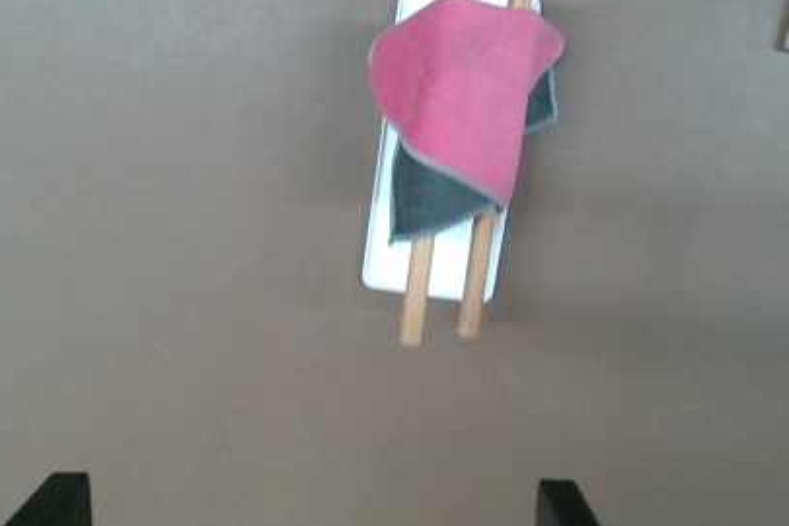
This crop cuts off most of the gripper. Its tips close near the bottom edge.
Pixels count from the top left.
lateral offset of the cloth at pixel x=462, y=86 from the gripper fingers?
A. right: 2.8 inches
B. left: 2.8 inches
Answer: A. right: 2.8 inches
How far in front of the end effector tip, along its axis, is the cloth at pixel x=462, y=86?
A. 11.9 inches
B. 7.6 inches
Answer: A. 11.9 inches
